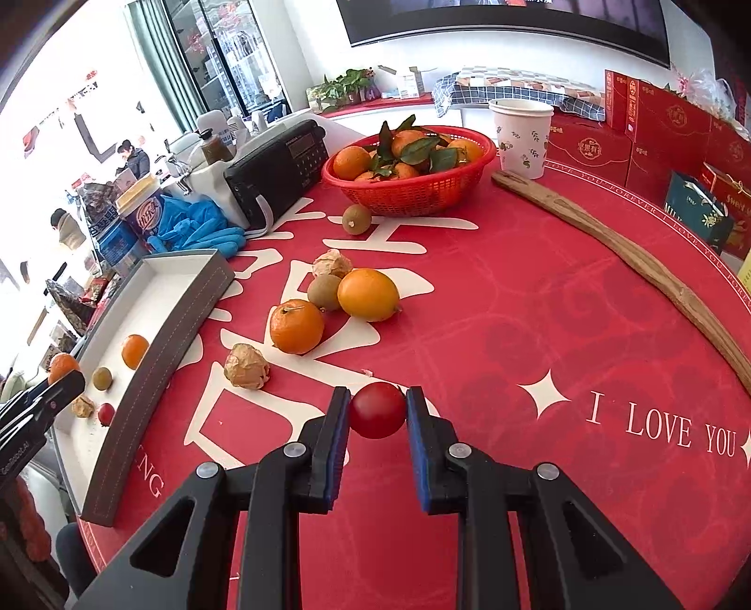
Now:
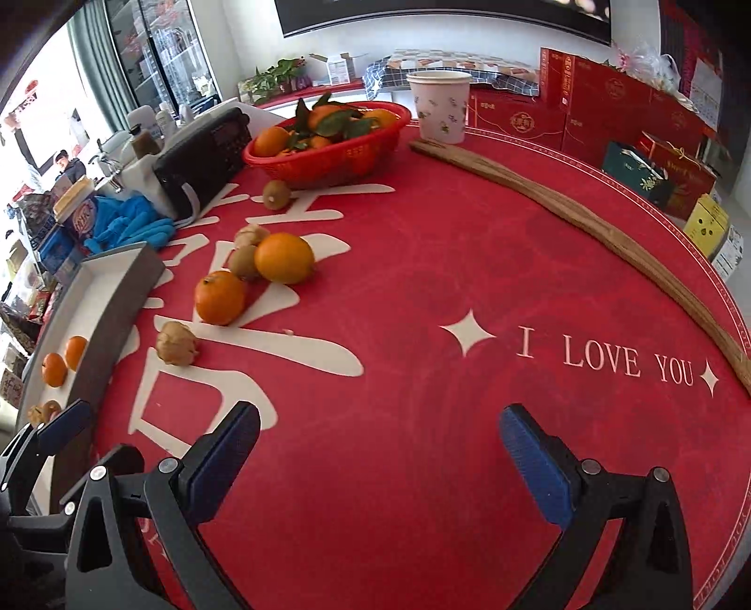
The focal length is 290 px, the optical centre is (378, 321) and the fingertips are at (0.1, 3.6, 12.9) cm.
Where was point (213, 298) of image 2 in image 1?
[291, 328]
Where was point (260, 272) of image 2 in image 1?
[341, 306]
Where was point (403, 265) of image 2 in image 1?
[485, 314]
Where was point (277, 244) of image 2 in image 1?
[362, 280]
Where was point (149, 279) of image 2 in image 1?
[216, 289]
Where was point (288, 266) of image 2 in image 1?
[372, 304]
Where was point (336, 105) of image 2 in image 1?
[420, 131]
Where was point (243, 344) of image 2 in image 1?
[318, 377]
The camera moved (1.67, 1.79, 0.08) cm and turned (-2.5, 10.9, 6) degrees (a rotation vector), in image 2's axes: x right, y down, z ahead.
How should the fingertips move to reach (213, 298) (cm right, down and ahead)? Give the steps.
In image 1: (291, 328)
Lens distortion: too large to triangulate
Depth by eye ≈ 15.1 cm
Right of the camera ≈ -9.8 cm
Down from the camera ≈ -1.3 cm
Offset = (right, down, depth) - fingertips = (-9.8, -1.3, 15.1) - (0.1, 3.6, 12.9) = (-9.9, -4.9, 2.2) cm
If I closed now, would that point be between the fingertips? no
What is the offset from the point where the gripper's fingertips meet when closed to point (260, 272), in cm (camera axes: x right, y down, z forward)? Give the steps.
In image 1: (341, 306)
Lens distortion: too large to triangulate
Depth by eye ≈ 16.8 cm
Right of the camera ≈ -7.3 cm
Down from the camera ≈ -3.0 cm
Offset = (right, down, depth) - fingertips = (-7.3, -3.0, 16.8) - (0.1, 3.6, 12.9) = (-7.4, -6.6, 3.9) cm
If I closed now, would that point be between the fingertips? no
